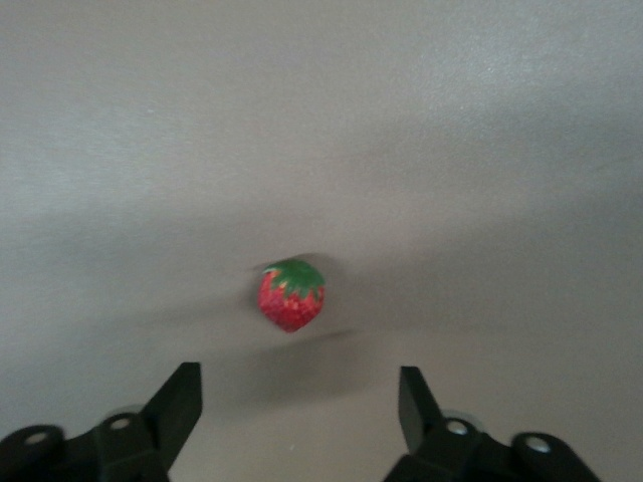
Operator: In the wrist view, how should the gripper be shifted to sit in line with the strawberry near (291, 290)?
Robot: 0.4 centimetres to the left, then 4.1 centimetres up
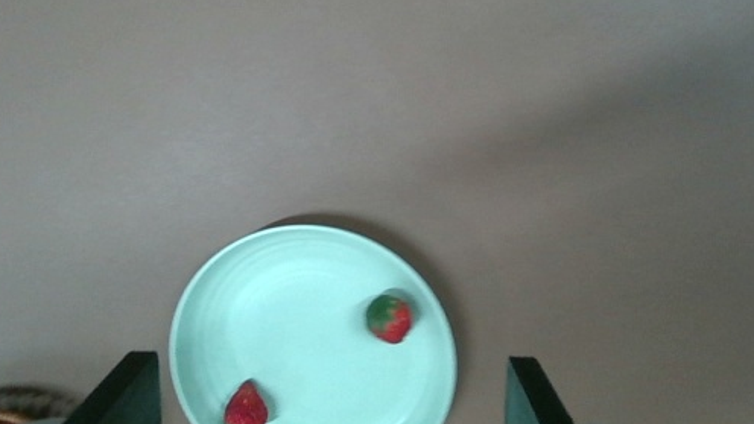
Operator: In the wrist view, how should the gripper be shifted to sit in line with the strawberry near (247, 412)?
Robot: 7.8 centimetres to the left, then 13.2 centimetres down
